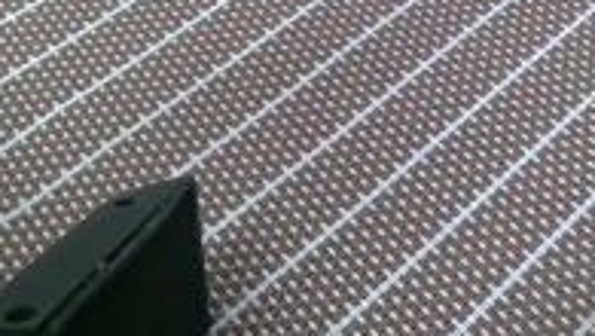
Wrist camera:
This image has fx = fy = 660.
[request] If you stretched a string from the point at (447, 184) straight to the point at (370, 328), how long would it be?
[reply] around 27 mm
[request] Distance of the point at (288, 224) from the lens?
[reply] around 108 mm
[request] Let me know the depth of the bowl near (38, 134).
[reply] not in the image
